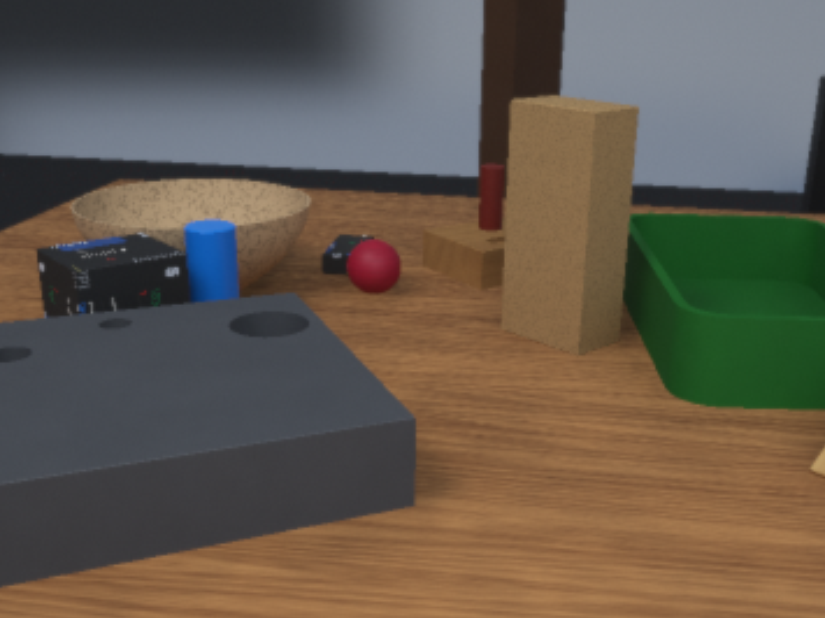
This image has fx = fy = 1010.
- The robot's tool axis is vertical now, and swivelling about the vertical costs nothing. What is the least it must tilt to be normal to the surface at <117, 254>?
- 2°
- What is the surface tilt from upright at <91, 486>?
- 0°
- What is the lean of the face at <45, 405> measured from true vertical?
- 90°
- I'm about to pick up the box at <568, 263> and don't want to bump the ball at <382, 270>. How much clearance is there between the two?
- 98 mm
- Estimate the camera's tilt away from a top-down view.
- 72°
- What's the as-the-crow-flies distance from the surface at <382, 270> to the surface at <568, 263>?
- 158 mm
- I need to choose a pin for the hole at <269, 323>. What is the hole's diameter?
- 43 mm
